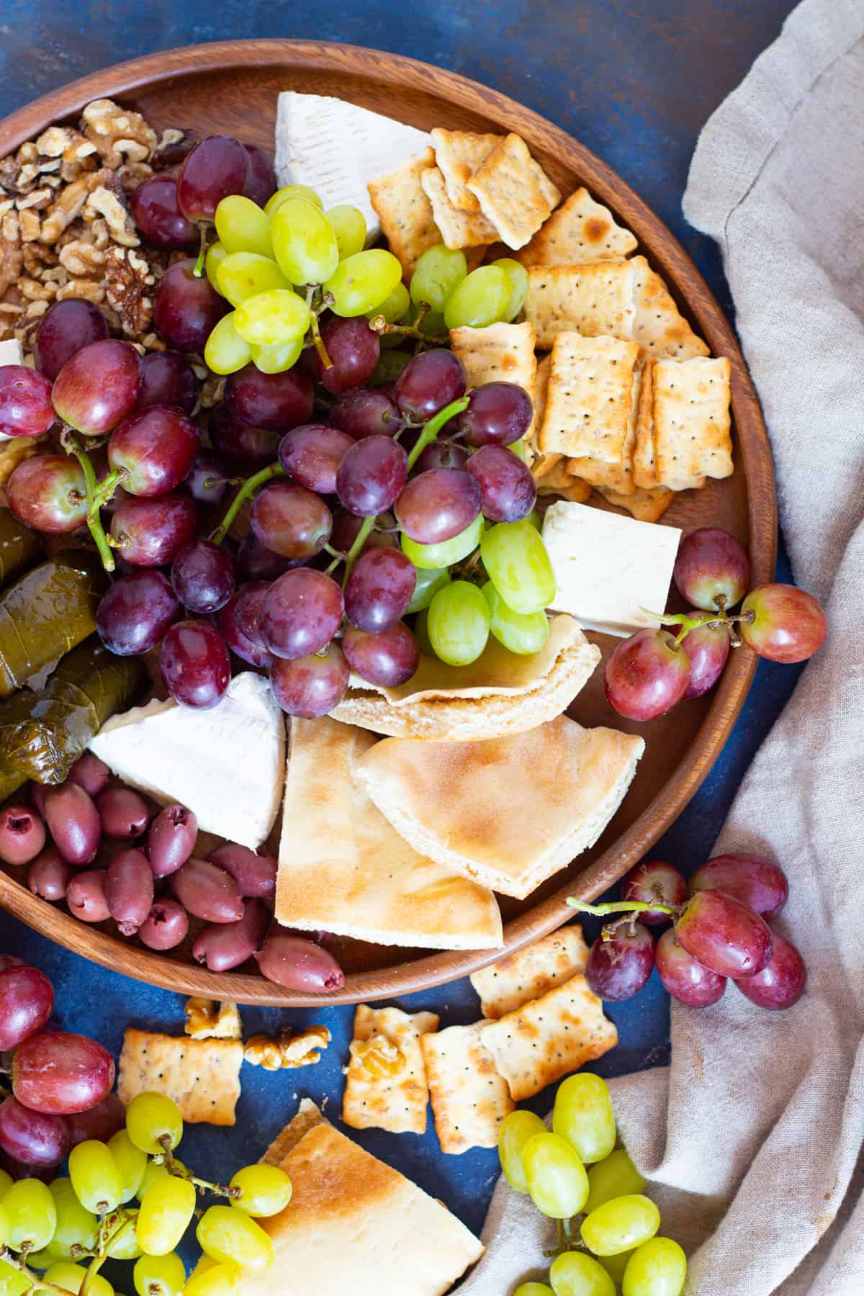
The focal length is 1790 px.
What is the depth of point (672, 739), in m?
0.528
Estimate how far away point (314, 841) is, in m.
0.512
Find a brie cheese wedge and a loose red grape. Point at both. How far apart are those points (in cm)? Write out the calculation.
Brie cheese wedge: pixel (206, 758), depth: about 50.7 cm
Loose red grape: pixel (745, 881), depth: about 51.8 cm
Difference across the image: about 15.9 cm
Depth difference = 51.8 - 50.7 = 1.1 cm
Total distance = sqrt(difference across the image^2 + depth difference^2) = sqrt(15.9^2 + 1.1^2) = 15.9 cm
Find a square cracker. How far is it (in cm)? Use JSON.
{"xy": [385, 1089], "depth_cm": 54.5}
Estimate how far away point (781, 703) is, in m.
0.548
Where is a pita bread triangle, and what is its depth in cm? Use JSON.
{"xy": [364, 857], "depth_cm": 51.6}
